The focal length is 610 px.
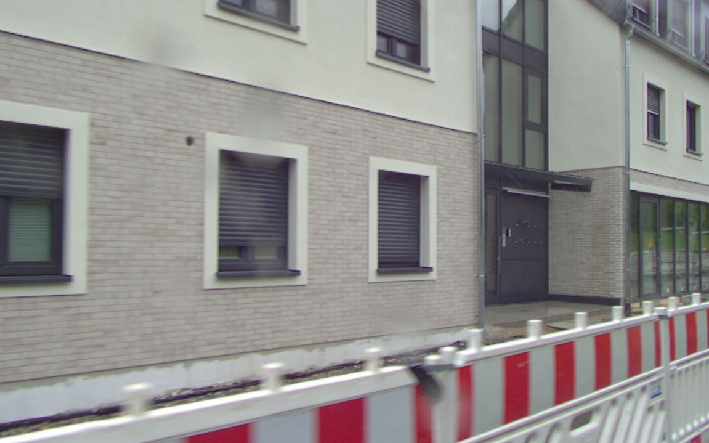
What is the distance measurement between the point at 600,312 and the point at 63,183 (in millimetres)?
10719

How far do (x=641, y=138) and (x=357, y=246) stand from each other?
9399 mm

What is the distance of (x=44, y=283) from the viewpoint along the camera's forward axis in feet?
17.6

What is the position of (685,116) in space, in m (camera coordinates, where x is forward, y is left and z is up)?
(16.34, -8.59, 2.61)

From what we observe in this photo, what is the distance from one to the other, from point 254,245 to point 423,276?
289 centimetres

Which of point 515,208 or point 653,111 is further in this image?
point 653,111

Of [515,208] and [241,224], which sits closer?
[241,224]

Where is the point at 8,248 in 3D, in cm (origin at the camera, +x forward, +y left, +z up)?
(539, 312, -24)

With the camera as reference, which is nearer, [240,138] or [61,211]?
[61,211]

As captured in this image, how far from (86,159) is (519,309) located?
28.6ft

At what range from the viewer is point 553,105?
15.0 metres

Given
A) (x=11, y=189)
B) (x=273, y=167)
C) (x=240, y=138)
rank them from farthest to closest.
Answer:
(x=273, y=167) > (x=240, y=138) > (x=11, y=189)

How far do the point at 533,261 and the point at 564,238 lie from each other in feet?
3.33

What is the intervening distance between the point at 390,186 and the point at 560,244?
7.48m

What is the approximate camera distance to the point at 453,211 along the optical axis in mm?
9493

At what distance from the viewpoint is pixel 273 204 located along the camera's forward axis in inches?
290

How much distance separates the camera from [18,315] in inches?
205

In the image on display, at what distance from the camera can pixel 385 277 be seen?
8.42 meters

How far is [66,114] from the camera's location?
5.56 meters

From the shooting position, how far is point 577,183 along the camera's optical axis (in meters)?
14.5

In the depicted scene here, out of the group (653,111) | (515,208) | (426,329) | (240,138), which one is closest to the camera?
(240,138)

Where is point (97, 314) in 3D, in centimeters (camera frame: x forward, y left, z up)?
(569, 243, -85)

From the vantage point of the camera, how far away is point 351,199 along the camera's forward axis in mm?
8039
